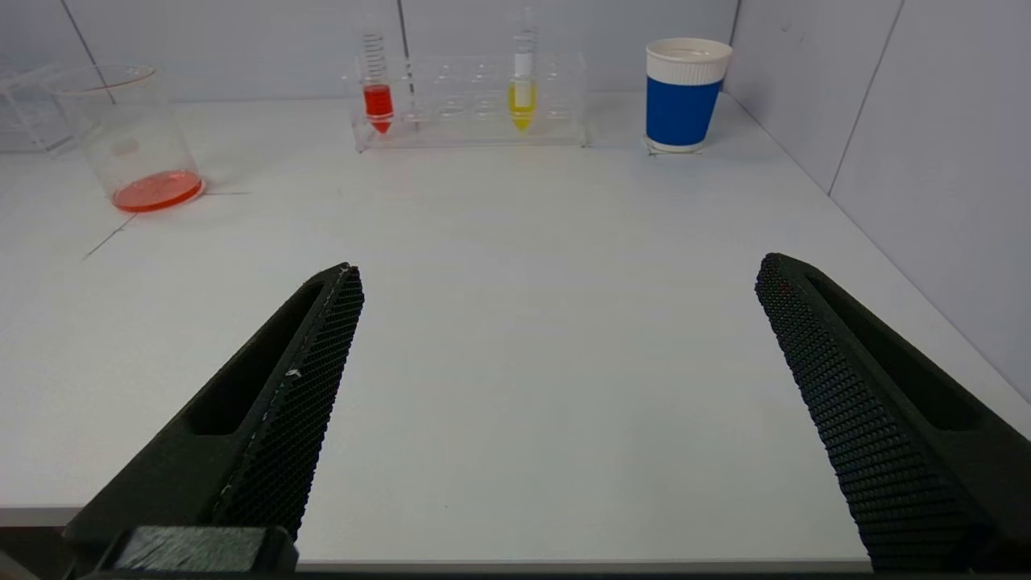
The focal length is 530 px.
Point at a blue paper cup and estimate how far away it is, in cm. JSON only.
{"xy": [689, 61], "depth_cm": 45.4}
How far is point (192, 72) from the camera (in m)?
0.658
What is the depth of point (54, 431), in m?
0.268
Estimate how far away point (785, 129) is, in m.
0.514
